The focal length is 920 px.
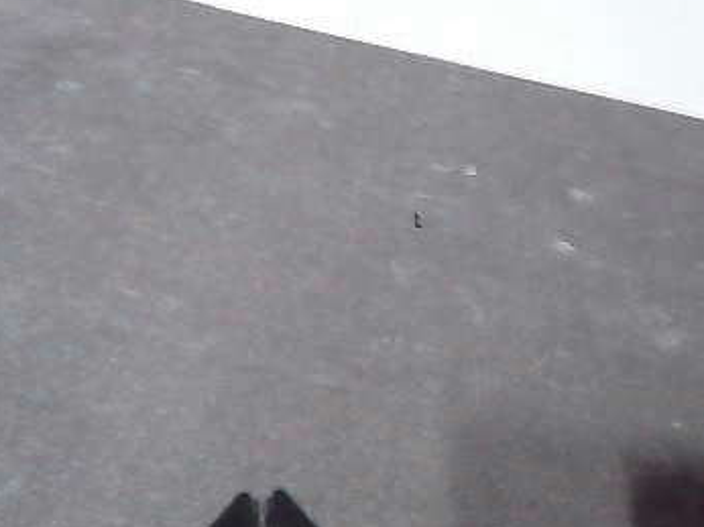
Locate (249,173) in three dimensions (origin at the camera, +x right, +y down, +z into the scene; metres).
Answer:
(-0.055, -0.048, 0.496)

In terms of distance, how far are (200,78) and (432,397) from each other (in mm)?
323

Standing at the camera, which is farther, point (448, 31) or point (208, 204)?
point (448, 31)

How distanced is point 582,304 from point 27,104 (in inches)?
12.39

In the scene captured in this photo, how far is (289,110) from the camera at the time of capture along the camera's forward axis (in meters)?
0.59

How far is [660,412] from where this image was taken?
39.1cm

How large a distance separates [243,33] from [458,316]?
1.221 ft

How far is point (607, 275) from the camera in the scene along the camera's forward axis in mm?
485

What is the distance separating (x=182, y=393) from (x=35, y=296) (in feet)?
0.26

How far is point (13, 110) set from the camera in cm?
49.7

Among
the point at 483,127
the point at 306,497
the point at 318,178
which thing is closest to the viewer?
the point at 306,497

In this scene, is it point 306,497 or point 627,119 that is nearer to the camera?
point 306,497

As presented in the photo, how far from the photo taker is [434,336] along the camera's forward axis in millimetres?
400

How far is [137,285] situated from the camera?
38.0 cm

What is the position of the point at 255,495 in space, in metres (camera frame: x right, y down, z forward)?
(-0.031, 0.075, 0.295)

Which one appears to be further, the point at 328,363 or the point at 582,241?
the point at 582,241

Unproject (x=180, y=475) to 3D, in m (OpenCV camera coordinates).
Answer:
(-0.056, 0.069, 0.294)

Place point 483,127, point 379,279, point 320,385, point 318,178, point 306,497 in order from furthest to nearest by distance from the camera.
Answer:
1. point 483,127
2. point 318,178
3. point 379,279
4. point 320,385
5. point 306,497

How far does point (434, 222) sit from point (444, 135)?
132 millimetres

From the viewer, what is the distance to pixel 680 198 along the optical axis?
59.8cm

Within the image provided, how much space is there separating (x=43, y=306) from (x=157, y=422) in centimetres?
7.7

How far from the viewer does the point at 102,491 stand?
0.28 metres

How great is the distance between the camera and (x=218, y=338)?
362 millimetres
